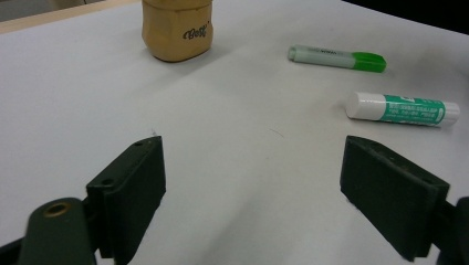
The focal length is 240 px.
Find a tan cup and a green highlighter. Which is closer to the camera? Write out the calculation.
Tan cup: pixel (178, 28), depth ≈ 25.3 cm
Green highlighter: pixel (368, 62), depth ≈ 29.4 cm
Comparison: 25.3 < 29.4
Closer to the camera: tan cup
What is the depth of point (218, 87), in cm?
25.5
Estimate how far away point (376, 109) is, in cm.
21.8
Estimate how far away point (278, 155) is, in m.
0.197
